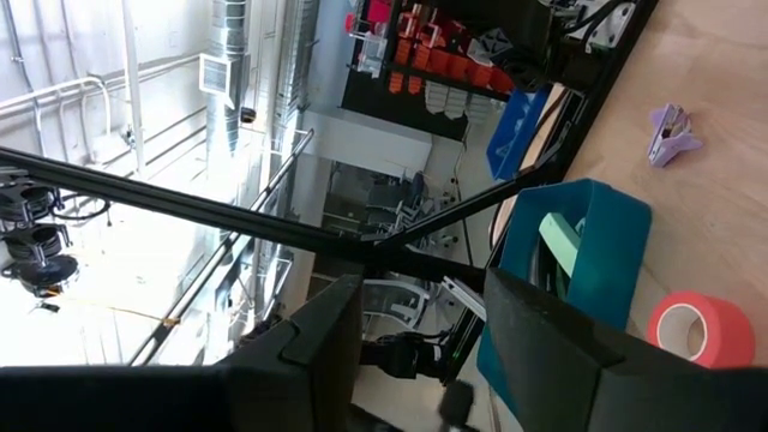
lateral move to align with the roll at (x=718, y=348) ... right: 208 millimetres
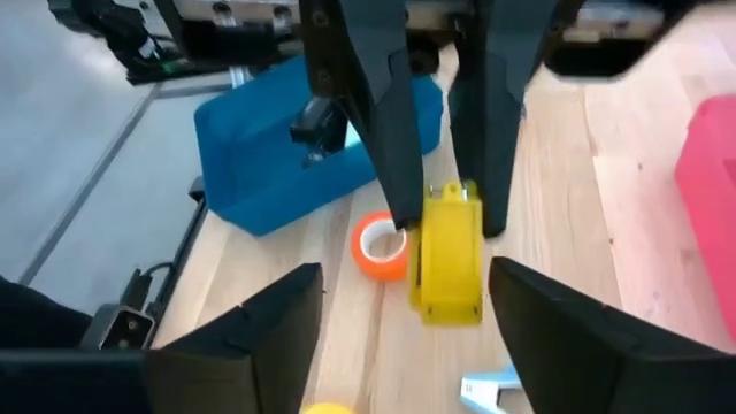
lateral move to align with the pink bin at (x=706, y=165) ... right: 235 millimetres
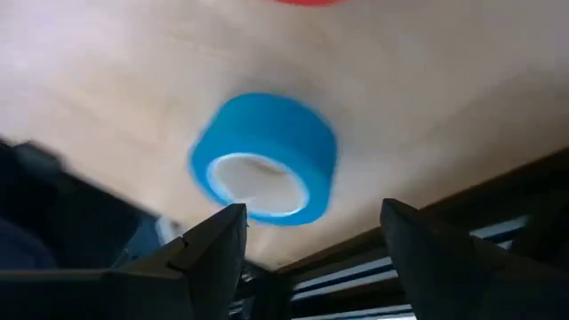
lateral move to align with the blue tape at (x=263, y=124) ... left: 19 millimetres
